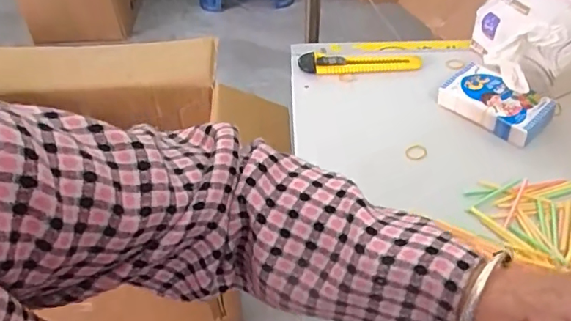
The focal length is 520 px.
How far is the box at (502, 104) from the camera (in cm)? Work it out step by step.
Opposite edges: (446, 80), (544, 128)
Physical size ≈ 12.0 cm
Apparent size = √((544 - 446)² + (128 - 80)²) = 109 px
Depth = focal length × physical size / apparent size = 520 × 12.0 / 109 = 57.2 cm
